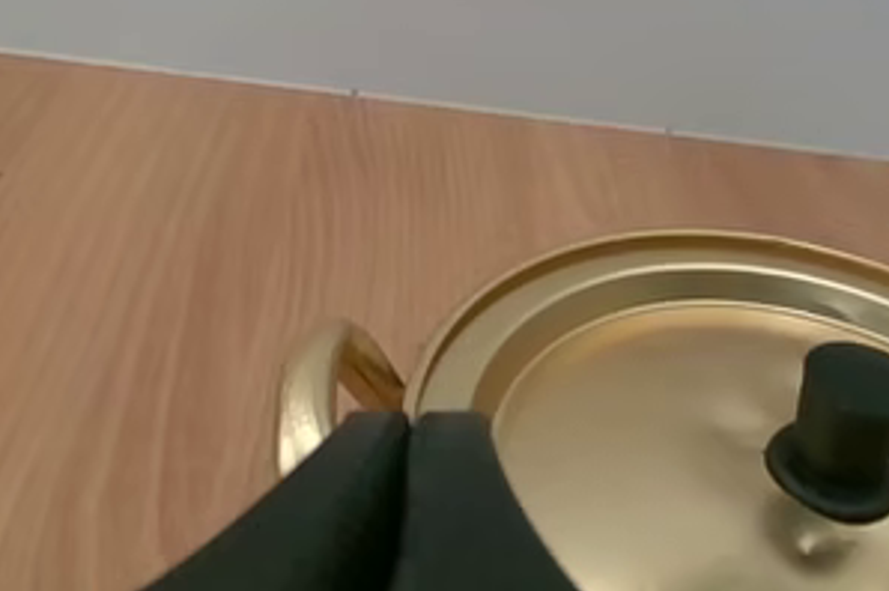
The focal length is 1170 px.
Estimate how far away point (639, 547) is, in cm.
20.9
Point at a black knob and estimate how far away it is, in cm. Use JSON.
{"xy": [830, 458], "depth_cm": 21.7}
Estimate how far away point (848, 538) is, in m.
0.214
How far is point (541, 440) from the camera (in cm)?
23.4
